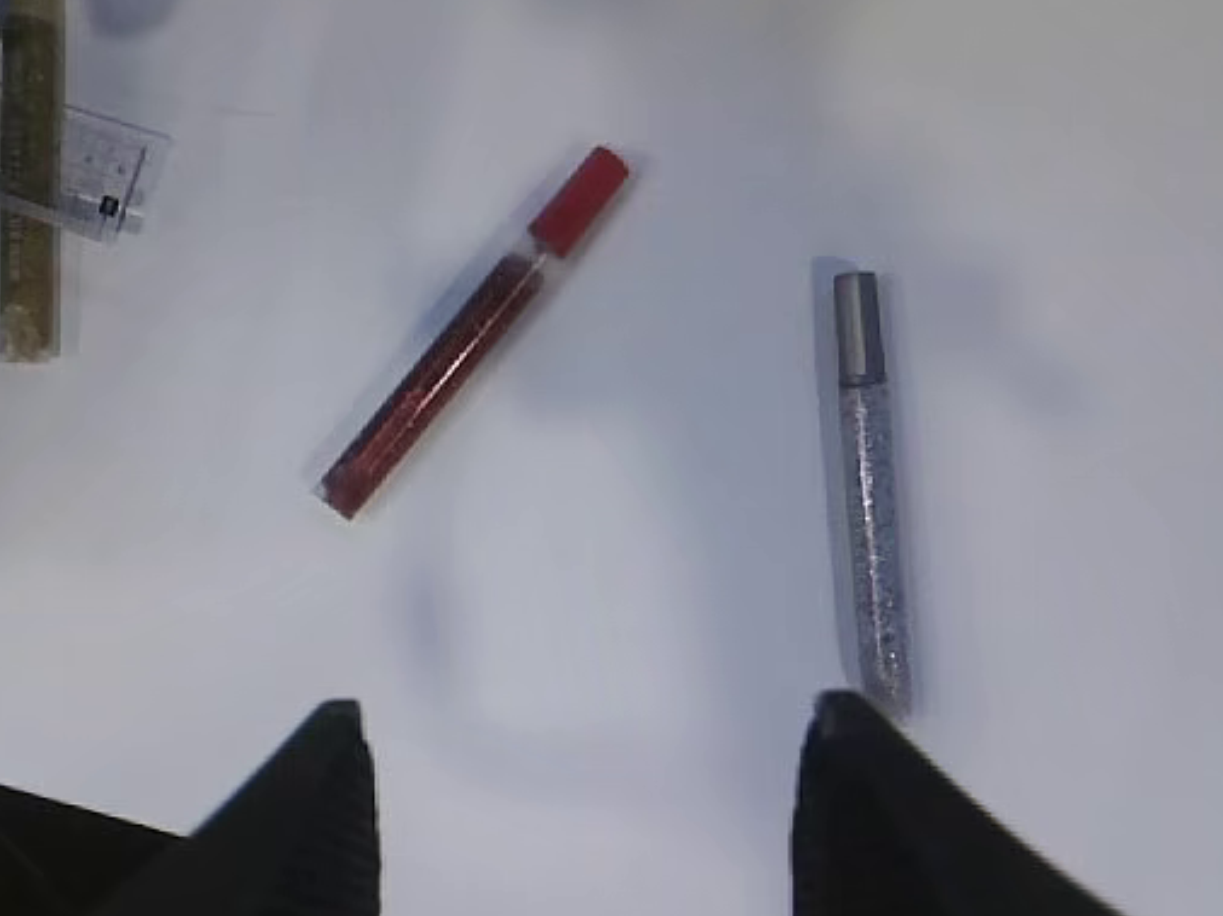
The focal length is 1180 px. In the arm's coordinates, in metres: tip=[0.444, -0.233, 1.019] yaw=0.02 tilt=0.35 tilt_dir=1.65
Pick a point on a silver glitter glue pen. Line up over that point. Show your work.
Silver glitter glue pen: pixel (856, 298)
Spot straight below the gripper: (582, 505)
Offset right in the picture ≈ 0.078 m
Offset up in the picture ≈ 0.059 m
Picture right, in the arm's axes = (cos(yaw), sin(yaw)) = (cos(0.02), sin(0.02)) = (1.000, 0.020)
Picture up, in the arm's axes = (-sin(yaw), cos(yaw)) = (-0.020, 1.000)
Move = offset right × picture right + offset up × picture up = 0.078 × (1.000, 0.020) + 0.059 × (-0.020, 1.000) = (0.077, 0.061) m
Goal = tip + move = (0.444, -0.233) + (0.077, 0.061) = (0.521, -0.172) m
Distance to move = √(0.077² + 0.061²) = 0.098 m
Lined up already (within 0.02 m)? 0.098 ≥ 0.02, so no
